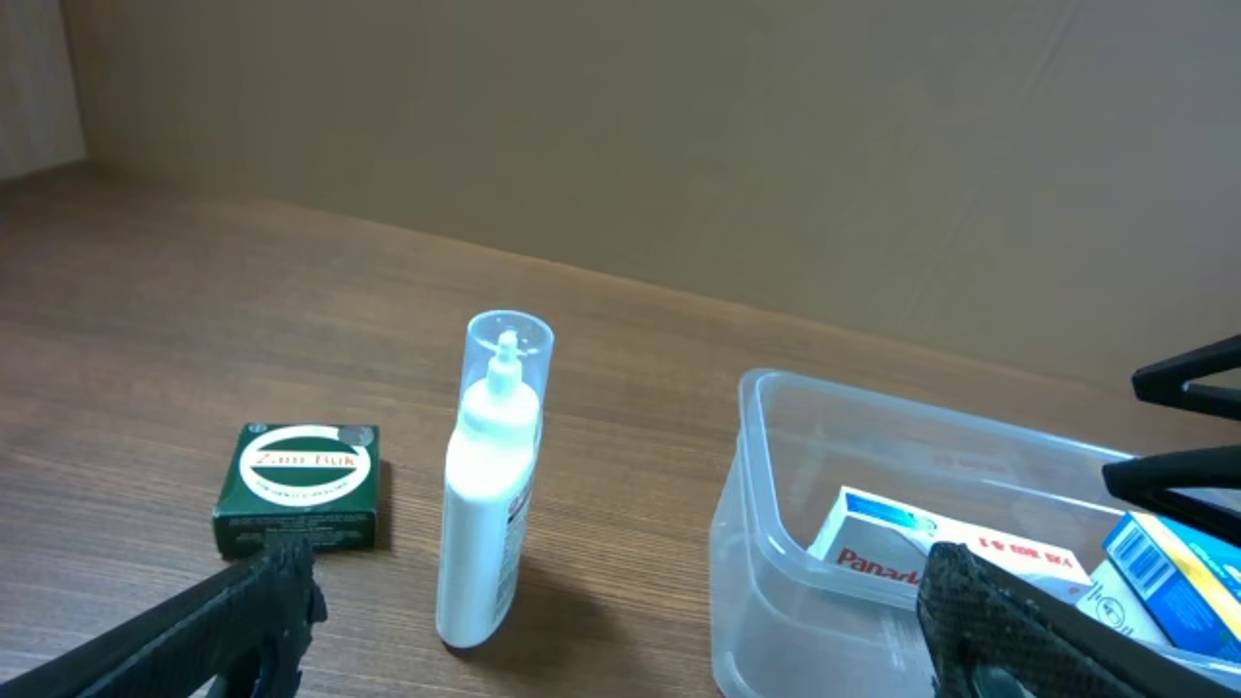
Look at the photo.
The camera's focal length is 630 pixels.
- how wide the bottle is?
- approximately 2.9 centimetres
- Depth of the container at 817,633 from the viewer?
- approximately 21.6 centimetres
- Camera-to-bottle range?
- approximately 21.2 centimetres
